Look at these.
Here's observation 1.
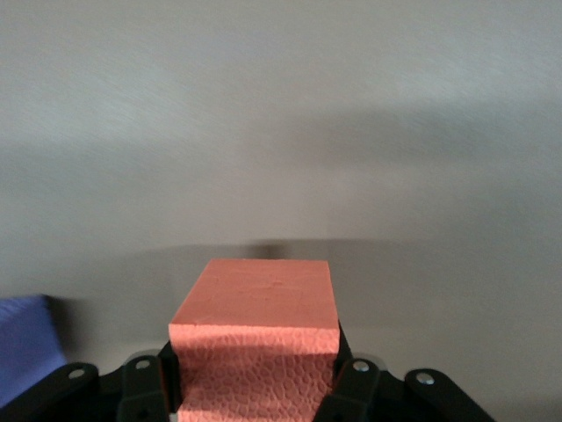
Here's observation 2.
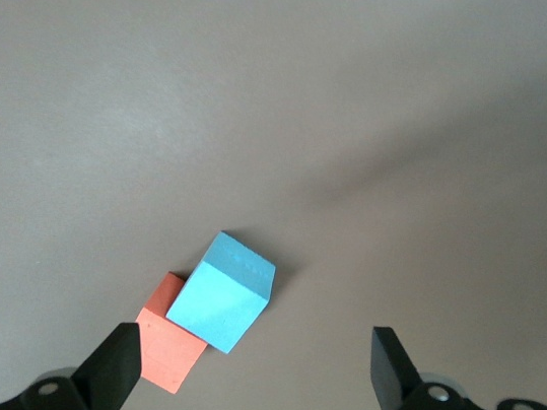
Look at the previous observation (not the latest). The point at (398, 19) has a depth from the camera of 18.3 centimetres.
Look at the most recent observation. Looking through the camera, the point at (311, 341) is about 37.8 centimetres away.
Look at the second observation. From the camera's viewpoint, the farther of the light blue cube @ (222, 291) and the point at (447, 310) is the point at (447, 310).
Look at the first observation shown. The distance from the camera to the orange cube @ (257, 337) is 11.9 centimetres.
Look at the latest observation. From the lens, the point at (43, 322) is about 39.6 centimetres away.
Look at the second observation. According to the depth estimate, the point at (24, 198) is 35.5 centimetres from the camera.
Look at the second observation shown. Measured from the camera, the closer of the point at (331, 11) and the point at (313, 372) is the point at (331, 11).
